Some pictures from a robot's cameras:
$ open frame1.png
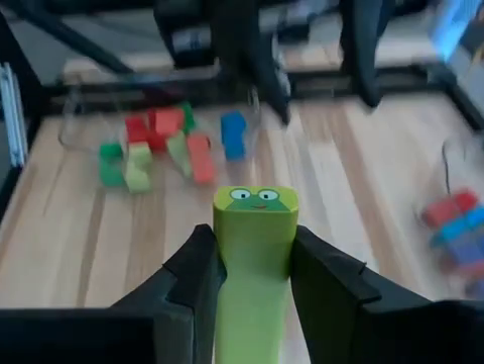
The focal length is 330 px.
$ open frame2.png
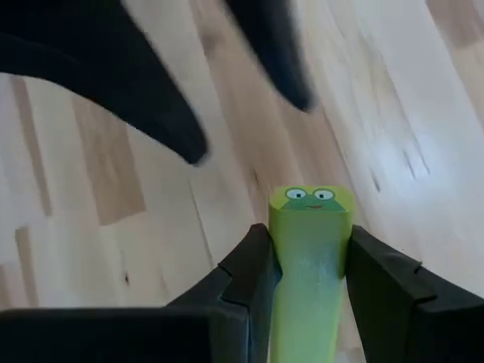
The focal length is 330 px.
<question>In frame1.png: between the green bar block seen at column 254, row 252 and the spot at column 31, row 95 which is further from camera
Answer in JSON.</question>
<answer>{"estimate": "spot at column 31, row 95"}</answer>
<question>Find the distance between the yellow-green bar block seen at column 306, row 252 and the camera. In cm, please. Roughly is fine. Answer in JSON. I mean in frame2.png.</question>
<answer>{"estimate_cm": 9}</answer>
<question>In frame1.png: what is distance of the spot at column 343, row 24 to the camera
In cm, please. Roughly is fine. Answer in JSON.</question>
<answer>{"estimate_cm": 20}</answer>
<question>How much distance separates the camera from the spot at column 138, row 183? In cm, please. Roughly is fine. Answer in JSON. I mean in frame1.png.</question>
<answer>{"estimate_cm": 46}</answer>
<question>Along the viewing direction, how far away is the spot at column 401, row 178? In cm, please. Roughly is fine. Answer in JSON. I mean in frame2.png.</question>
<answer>{"estimate_cm": 22}</answer>
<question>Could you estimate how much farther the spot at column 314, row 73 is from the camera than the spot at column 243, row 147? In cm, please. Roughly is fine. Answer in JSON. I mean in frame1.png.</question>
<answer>{"estimate_cm": 12}</answer>
